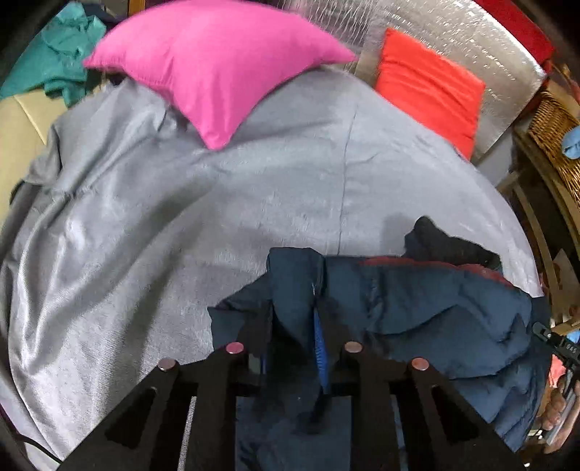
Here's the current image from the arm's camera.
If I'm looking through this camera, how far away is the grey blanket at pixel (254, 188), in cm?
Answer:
approx. 25 cm
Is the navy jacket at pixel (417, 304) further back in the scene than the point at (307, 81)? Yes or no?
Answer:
no
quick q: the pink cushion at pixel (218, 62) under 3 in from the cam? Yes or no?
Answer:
no
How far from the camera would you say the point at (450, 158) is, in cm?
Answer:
approx. 42 cm
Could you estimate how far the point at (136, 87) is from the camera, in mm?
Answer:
approx. 232 mm
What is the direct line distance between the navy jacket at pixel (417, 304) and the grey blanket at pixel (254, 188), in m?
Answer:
approx. 0.20 m
